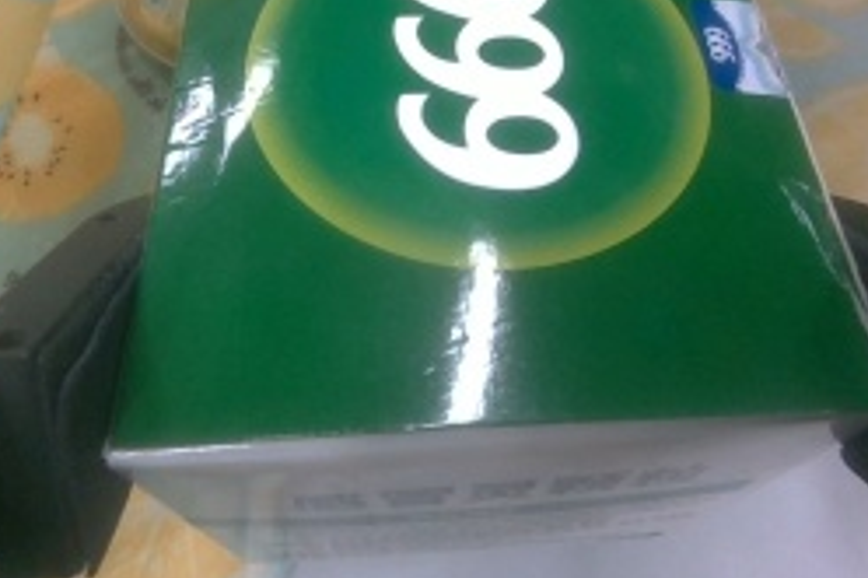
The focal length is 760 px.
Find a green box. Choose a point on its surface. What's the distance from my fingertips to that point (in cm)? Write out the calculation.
Where the fingertips would meet: pixel (475, 236), depth ~ 11.4 cm
Green box: pixel (505, 331), depth ~ 6.4 cm
Forward = object depth - fingertip depth = 6.4 - 11.4 = -5.0 cm
Right of the fingertips ~ -0.2 cm
Down from the fingertips ~ 0.5 cm
Straight-line distance = sqrt(forward**2 + right**2 + down**2) = sqrt((-5.0)**2 + (-0.2)**2 + 0.5**2) = 5.0 cm
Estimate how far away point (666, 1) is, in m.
0.082
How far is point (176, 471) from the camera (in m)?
0.063
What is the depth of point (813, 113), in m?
0.232
